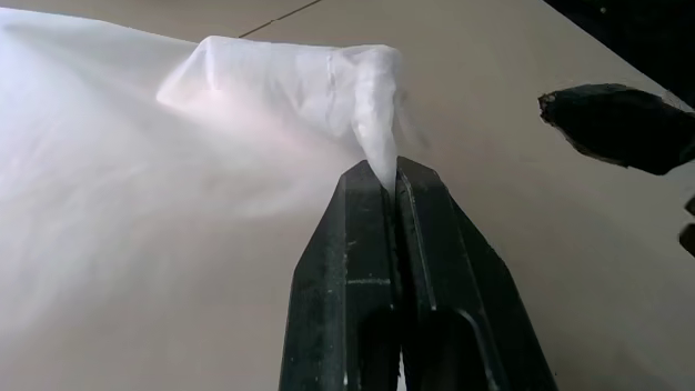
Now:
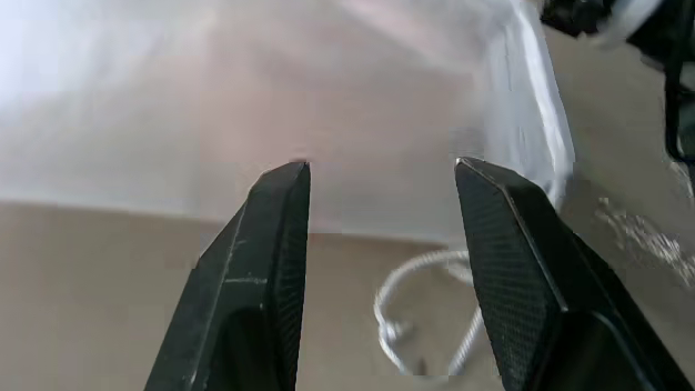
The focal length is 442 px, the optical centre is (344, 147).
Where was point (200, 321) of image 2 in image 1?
on the gripper
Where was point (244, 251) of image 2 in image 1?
on the gripper
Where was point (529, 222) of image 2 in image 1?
on the gripper
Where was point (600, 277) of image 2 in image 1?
on the gripper
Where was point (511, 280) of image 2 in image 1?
on the gripper
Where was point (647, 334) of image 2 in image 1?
on the gripper
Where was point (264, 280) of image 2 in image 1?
on the gripper
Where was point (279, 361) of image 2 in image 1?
on the gripper
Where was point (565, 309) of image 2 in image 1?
on the gripper
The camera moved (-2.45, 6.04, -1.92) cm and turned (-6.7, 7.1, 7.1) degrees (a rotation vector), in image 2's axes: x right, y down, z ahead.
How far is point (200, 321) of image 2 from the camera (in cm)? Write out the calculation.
Same point in image 1: it moves with the camera, so can't triangulate
Estimated depth ≈ 5.8 cm
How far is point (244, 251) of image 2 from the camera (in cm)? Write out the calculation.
Same point in image 1: it moves with the camera, so can't triangulate
Estimated depth ≈ 6.5 cm
